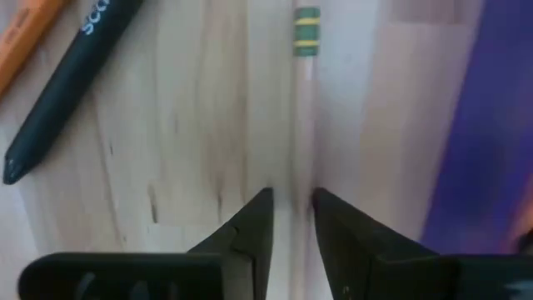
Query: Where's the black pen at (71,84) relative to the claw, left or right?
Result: Hmm, left.
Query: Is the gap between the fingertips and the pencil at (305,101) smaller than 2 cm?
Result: Nope
